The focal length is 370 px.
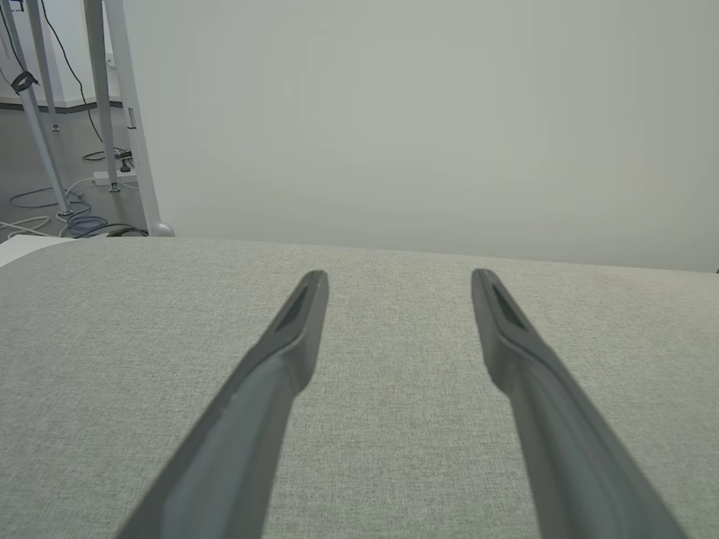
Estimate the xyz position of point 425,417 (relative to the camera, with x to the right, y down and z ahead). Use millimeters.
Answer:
(45, 101, 250)

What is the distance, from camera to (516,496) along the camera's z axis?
0.21 meters

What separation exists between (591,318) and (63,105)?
11.438 feet

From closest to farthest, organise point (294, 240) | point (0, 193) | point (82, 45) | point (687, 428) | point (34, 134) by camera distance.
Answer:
point (687, 428), point (294, 240), point (34, 134), point (0, 193), point (82, 45)

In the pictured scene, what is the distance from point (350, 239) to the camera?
0.73 m

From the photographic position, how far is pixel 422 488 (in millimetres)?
212

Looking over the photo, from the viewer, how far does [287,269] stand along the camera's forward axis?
40.3cm

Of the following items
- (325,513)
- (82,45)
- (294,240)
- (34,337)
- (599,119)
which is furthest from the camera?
(82,45)

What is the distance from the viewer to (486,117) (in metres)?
0.58

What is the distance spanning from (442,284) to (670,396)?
0.721 feet

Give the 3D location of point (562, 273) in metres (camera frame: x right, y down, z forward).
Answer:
(0.265, 0.005, 0.459)

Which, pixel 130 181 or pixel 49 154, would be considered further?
pixel 130 181

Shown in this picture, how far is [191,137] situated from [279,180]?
6.47 inches

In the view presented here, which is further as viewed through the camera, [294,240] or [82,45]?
[82,45]

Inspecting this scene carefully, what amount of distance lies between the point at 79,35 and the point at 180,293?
3088 mm

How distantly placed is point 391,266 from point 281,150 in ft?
1.12

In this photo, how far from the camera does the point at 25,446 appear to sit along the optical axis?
8.72 inches

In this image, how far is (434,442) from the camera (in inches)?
9.27

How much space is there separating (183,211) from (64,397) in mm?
534

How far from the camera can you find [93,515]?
0.19 meters

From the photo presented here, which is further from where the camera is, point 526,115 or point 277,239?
point 277,239

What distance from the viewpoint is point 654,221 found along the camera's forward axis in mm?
652

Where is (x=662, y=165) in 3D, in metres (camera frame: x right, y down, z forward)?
(0.536, -0.185, 0.593)
